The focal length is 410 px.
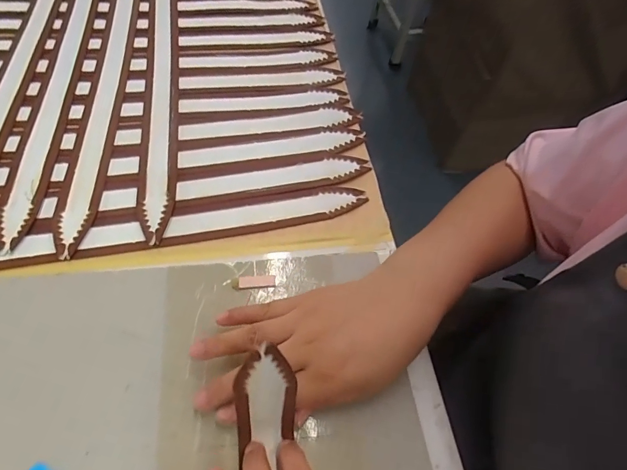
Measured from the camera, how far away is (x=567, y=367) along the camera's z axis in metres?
0.247

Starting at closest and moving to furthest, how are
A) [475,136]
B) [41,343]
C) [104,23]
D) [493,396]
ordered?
[41,343] < [493,396] < [104,23] < [475,136]

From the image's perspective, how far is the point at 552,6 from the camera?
3.228 feet

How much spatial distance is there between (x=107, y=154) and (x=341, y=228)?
231 millimetres

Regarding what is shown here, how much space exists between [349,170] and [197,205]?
14.7 centimetres

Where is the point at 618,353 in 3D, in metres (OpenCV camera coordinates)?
(0.159, 0.062, 0.221)

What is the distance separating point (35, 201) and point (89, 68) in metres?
0.192

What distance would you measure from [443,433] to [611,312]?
0.132 m

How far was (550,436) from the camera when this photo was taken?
0.254 meters

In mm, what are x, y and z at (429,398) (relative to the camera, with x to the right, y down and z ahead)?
(83, 118, 298)

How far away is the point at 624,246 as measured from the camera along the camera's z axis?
23.2cm

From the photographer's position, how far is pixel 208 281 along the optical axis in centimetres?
32.9

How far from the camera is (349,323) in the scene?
10.34 inches

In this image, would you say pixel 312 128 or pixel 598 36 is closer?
pixel 312 128

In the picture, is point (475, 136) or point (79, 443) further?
point (475, 136)

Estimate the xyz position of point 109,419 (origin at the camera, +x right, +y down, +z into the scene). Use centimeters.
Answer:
(-13.8, 12.4, 26.7)

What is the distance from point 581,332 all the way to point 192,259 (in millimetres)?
274

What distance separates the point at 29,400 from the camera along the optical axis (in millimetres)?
264

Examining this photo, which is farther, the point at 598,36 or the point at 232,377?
the point at 598,36

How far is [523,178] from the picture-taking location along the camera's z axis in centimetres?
35.1

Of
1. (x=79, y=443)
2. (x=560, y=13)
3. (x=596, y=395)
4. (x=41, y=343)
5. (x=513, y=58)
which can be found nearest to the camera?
(x=596, y=395)

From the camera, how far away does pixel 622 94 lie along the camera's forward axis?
1.294 m

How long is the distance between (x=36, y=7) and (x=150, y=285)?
42.8 centimetres
